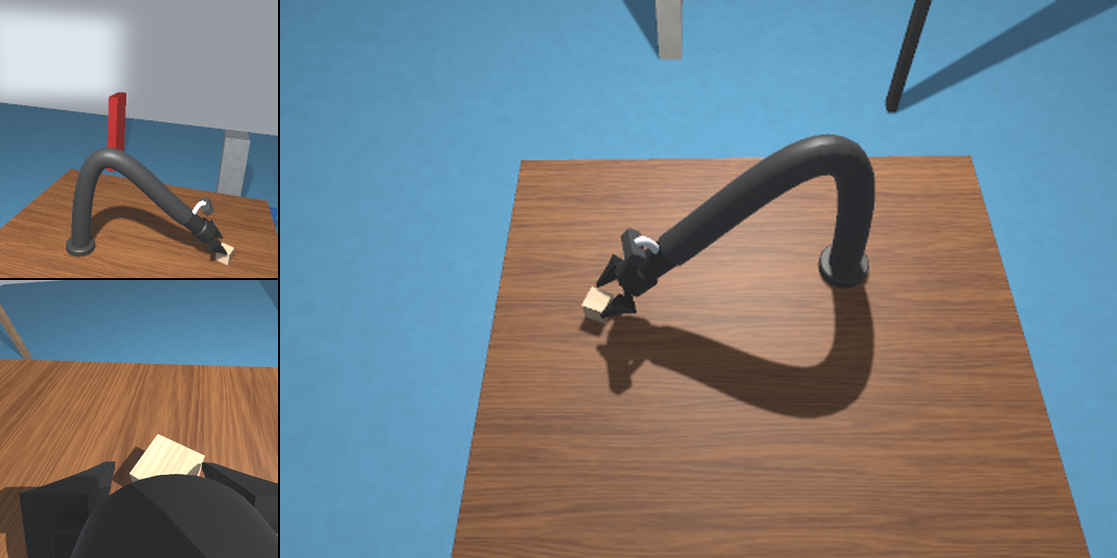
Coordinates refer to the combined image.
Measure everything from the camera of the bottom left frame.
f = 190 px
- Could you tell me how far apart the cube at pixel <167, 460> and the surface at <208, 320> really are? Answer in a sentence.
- The distance is about 7.9 feet.
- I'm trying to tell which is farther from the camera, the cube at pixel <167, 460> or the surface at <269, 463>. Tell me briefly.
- The surface at <269, 463>, I'd say.
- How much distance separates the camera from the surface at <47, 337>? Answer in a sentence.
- The camera is 7.5 feet from the surface at <47, 337>.
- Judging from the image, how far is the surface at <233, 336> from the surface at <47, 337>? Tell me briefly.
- approx 6.8 feet
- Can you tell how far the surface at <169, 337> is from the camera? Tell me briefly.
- 6.4 feet, roughly.
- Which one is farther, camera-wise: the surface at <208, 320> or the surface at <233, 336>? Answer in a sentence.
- My answer is the surface at <208, 320>.
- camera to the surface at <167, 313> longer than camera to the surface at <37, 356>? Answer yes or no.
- yes
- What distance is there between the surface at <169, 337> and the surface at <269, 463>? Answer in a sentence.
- I get 6.6 feet.
